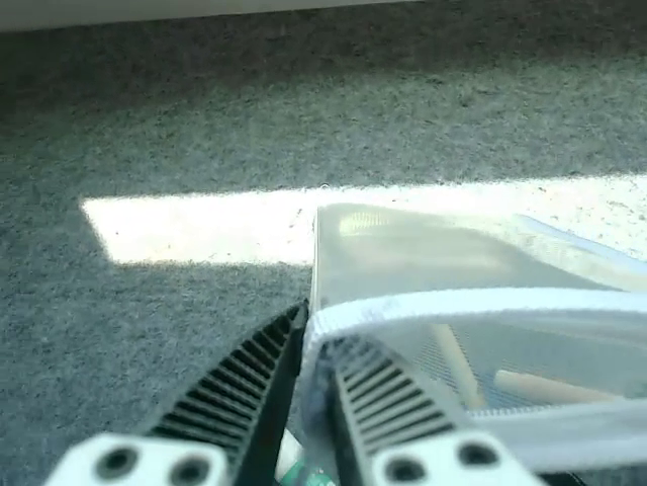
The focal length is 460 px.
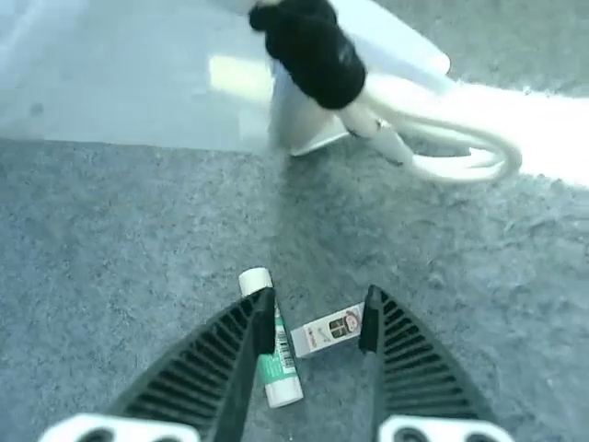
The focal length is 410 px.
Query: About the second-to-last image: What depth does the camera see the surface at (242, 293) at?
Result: The camera is separated from the surface at (242, 293) by 0.293 m.
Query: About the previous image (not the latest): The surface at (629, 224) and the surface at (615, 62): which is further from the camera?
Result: When the surface at (629, 224) and the surface at (615, 62) are compared by camera distance, the farther is the surface at (615, 62).
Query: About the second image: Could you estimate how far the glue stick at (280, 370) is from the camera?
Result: The estimated depth of the glue stick at (280, 370) from the camera is 0.232 m.
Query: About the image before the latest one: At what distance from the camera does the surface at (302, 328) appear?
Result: The surface at (302, 328) appears at a camera distance of 0.124 m.
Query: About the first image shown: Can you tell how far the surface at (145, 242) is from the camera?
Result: The surface at (145, 242) lies at roughly 0.318 m from the camera.
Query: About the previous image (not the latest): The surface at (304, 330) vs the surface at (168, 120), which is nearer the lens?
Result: Looking at the surface at (304, 330) and the surface at (168, 120), the camera sits closer to the surface at (304, 330).
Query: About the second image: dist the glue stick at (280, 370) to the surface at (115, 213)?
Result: The surface at (115, 213) lies at a distance from the glue stick at (280, 370) of about 0.215 m.
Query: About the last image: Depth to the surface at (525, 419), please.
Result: The surface at (525, 419) appears at a camera distance of 0.193 m.
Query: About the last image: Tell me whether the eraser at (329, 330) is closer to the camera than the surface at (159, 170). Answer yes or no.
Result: Yes
